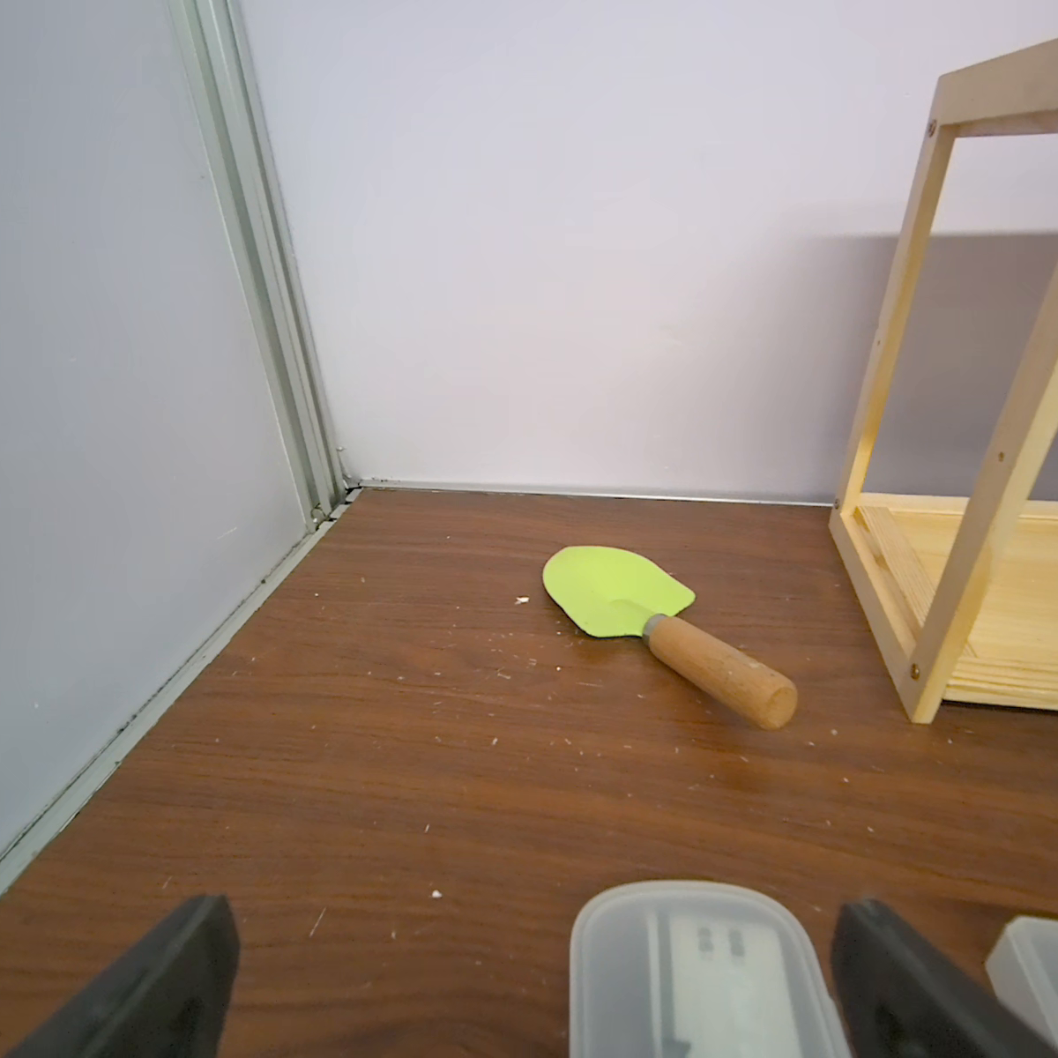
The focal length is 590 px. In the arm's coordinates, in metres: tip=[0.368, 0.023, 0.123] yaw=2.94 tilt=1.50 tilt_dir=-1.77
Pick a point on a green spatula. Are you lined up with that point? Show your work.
Green spatula: pixel (616, 595)
Spot straight below the gripper: below the picture
Offset right in the picture ~ 0.043 m
Offset up in the picture ~ 0.237 m
Picture right, in the arm's axes = (cos(yaw), sin(yaw)) = (cos(2.94), sin(2.94)) = (-0.980, 0.200)
Picture up, in the arm's axes = (-sin(yaw), cos(yaw)) = (-0.200, -0.980)
Move = offset right * picture right + offset up * picture up = 0.043 * (-0.980, 0.200) + 0.237 * (-0.200, -0.980) = (-0.090, -0.224) m
Goal = tip + move = (0.368, 0.023) + (-0.090, -0.224) = (0.278, -0.201) m
Length of the move = sqrt((-0.090)**2 + (-0.224)**2) = 0.241 m
Lined up (within 0.02 m)? 0.241 >= 0.02, so no
